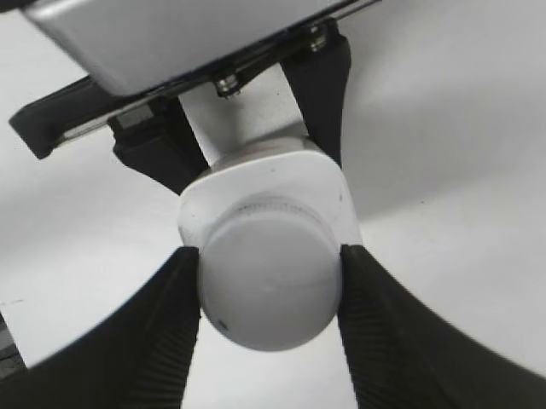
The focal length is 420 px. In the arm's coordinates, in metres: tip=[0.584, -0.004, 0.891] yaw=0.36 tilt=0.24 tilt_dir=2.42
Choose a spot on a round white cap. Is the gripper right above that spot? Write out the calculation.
Round white cap: pixel (269, 276)
Going straight down, the gripper lands at: (270, 276)
Error right in the picture ≈ 0.001 m
Error up in the picture ≈ 0.007 m
Picture right, in the arm's axes = (cos(yaw), sin(yaw)) = (cos(0.36), sin(0.36)) = (0.936, 0.352)
Picture up, in the arm's axes = (-sin(yaw), cos(yaw)) = (-0.352, 0.936)
Move = error right · picture right + error up · picture up = 0.001 · (0.936, 0.352) + 0.007 · (-0.352, 0.936) = (-0.002, 0.007) m
New position = tip + move = (0.584, -0.004) + (-0.002, 0.007) = (0.582, 0.003) m
Distance to move = √((-0.002)² + 0.007²) = 0.007 m
Lined up (within 0.02 m)? 0.007 < 0.02, so yes
